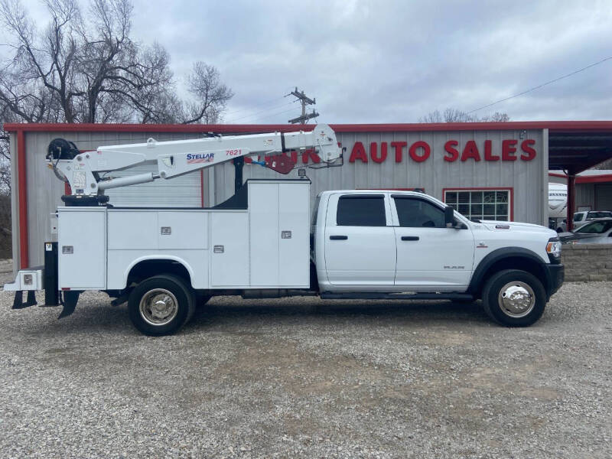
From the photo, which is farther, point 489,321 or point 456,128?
point 456,128

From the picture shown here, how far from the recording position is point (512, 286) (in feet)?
23.9

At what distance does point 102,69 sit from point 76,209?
25776 mm

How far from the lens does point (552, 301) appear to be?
9305 mm

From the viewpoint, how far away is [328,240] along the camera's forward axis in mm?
7324

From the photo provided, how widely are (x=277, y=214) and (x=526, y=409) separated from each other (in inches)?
155

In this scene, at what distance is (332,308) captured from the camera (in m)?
8.83

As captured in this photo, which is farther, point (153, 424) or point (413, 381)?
point (413, 381)

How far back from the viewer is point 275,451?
148 inches

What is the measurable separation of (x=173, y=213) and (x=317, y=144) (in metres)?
2.50

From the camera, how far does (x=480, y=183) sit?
13.1 metres

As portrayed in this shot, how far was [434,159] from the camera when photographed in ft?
42.6

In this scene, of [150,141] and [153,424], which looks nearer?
[153,424]

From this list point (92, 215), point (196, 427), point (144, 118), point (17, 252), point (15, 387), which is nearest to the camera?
point (196, 427)

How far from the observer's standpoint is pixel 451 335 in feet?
22.8

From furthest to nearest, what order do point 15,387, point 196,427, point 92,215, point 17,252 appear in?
point 17,252, point 92,215, point 15,387, point 196,427

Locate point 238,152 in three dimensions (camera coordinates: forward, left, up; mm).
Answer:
(7570, 1020, 1158)

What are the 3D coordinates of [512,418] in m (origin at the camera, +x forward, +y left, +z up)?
(4.29, -1.76, -1.62)

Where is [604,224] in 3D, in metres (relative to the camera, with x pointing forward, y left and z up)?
(13.90, -8.26, 0.14)

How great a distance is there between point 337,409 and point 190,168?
4.44 meters

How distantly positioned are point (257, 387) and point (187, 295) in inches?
91.0

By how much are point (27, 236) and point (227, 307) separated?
648 cm

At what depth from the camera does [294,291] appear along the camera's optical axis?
7.34 meters
